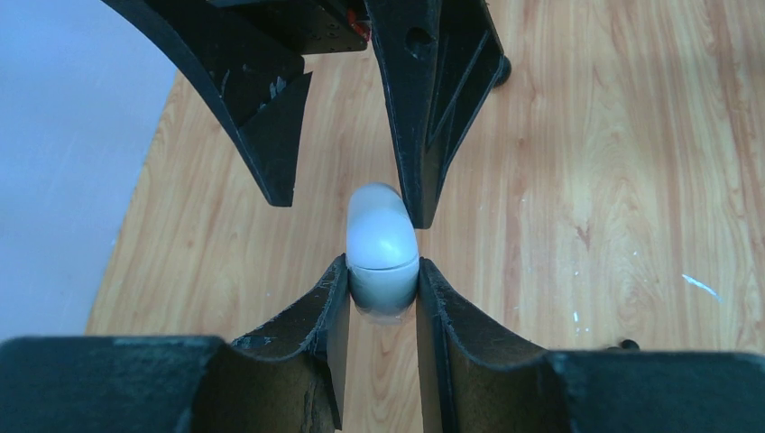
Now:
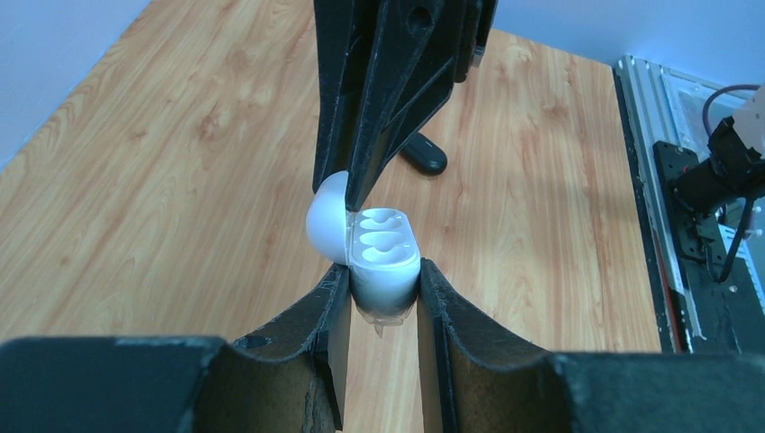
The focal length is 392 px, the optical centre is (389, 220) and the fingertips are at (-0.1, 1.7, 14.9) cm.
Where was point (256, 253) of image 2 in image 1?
[331, 210]
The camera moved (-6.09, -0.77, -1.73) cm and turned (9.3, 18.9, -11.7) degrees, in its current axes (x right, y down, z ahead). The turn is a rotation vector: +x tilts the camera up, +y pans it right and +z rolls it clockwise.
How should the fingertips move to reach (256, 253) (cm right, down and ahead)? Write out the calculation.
Same point in image 1: (331, 210)
Lens distortion: small
Corrected for the turn = (331, 210) rotated by (-9.3, -18.9, 11.7) degrees = (183, 249)
Shift in x = 183 - 256 = -73 px
Pixels from centre = 183 - 389 = -206 px
Depth = (focal length × move right - pixels from centre × move ahead) / shift = (392 × (-6.09) - (-206) × (-1.73)) / (-73) = (-2387.28 - 356.38) / (-73) = -2743.66 / (-73) = 37.6 cm
Right of the camera ≈ -12.9 cm
Down from the camera ≈ 3.3 cm
Offset = (right, down, depth) - fingertips = (-12.9, 3.3, 37.6) - (-0.1, 1.7, 14.9) = (-12.8, 1.6, 22.7) cm
If I closed now, would that point be between the fingertips? no
